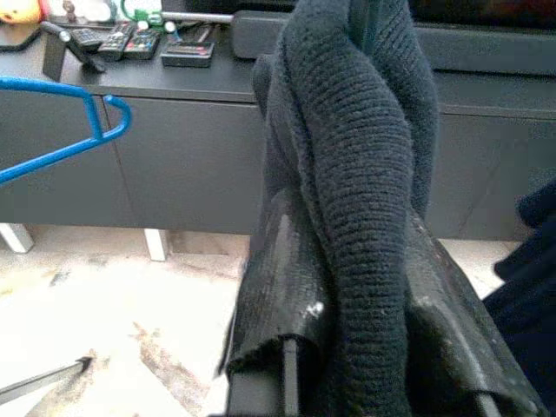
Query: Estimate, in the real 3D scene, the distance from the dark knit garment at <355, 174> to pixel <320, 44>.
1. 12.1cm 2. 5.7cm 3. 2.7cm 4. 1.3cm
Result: 3.
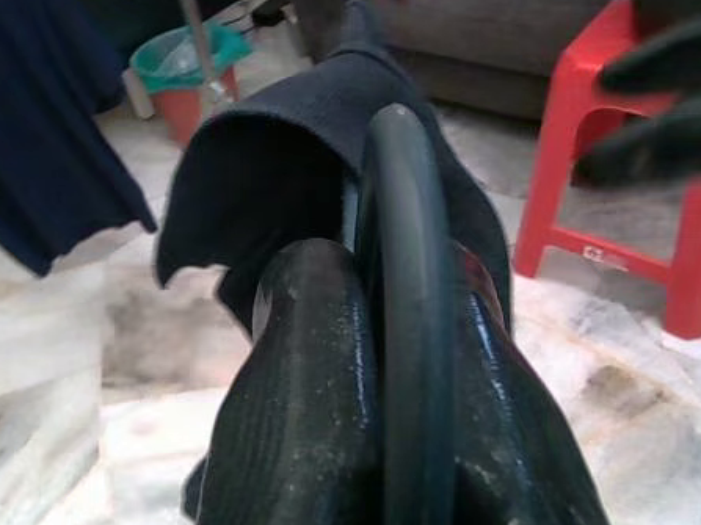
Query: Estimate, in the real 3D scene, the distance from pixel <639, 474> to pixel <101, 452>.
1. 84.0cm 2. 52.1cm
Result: 1.
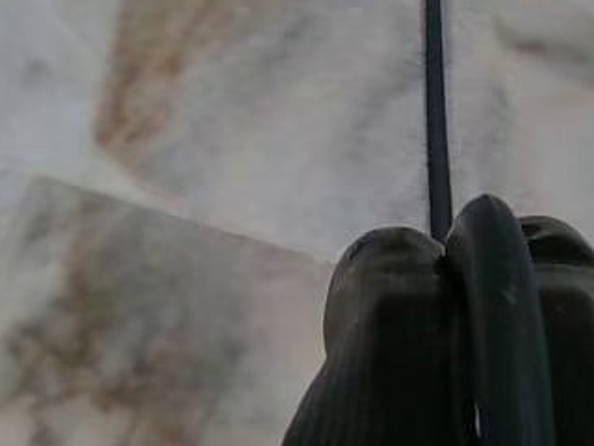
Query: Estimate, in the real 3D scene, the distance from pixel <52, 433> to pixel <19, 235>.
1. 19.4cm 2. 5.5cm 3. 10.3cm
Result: 1.
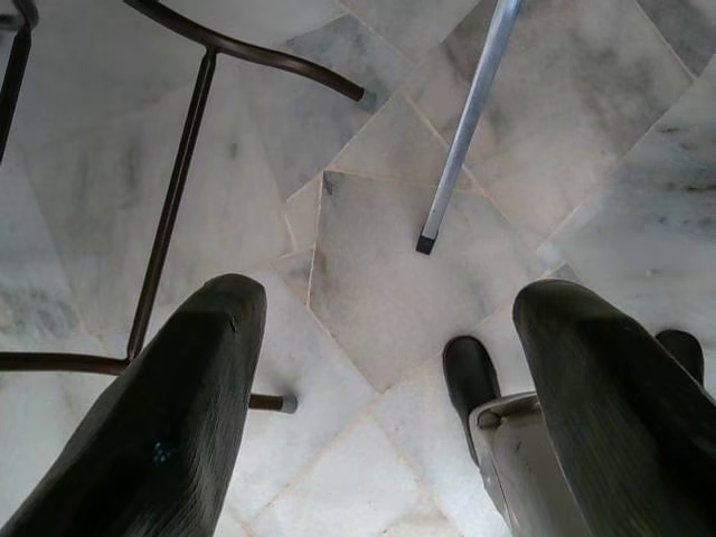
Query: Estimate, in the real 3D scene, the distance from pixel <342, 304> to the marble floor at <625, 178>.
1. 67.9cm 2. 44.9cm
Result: 2.
